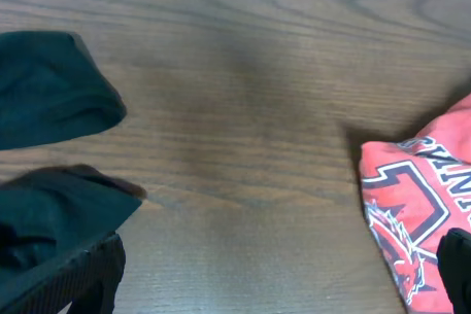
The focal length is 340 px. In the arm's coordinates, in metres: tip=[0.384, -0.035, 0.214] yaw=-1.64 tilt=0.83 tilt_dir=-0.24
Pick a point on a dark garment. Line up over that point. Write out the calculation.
Dark garment: pixel (34, 98)
Going straight down, the gripper lands at: (233, 251)
Offset right in the image ≈ -0.182 m
Offset up in the image ≈ 0.124 m
Image right, in the arm's axes = (cos(yaw), sin(yaw)) = (cos(-1.64), sin(-1.64)) = (-0.069, -0.998)
Image up, in the arm's axes = (-sin(yaw), cos(yaw)) = (0.998, -0.069)
Move = offset right × image right + offset up × image up = -0.182 × (-0.069, -0.998) + 0.124 × (0.998, -0.069) = (0.136, 0.173) m
Goal = tip + move = (0.384, -0.035) + (0.136, 0.173) = (0.520, 0.138) m
Length of the move = √(0.136² + 0.173²) = 0.220 m
Already lined up (within 0.02 m)? 0.220 ≥ 0.02, so no
